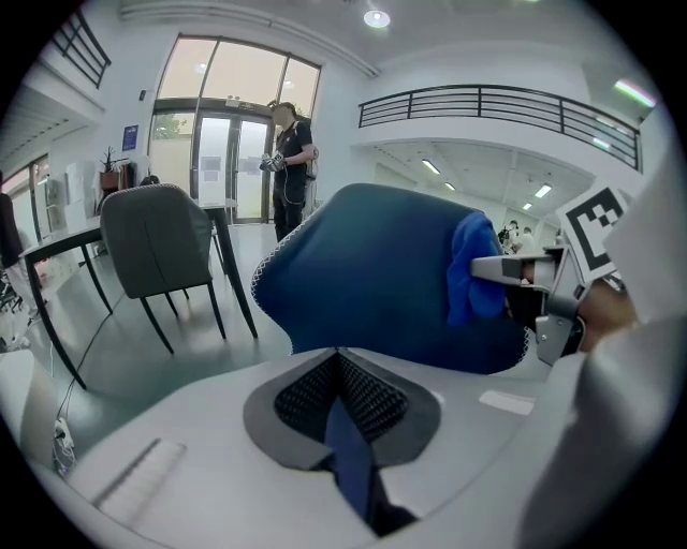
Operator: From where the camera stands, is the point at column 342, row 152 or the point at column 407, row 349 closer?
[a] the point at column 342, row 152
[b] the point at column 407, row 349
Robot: b
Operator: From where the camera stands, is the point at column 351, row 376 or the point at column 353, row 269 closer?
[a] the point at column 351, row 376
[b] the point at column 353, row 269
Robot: a
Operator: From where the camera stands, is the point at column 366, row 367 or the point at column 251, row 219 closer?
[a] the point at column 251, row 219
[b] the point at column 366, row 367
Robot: b
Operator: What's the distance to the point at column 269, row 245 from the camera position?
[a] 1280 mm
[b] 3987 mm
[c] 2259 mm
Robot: c
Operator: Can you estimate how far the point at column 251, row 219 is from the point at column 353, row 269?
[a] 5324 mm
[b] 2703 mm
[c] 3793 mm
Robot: c
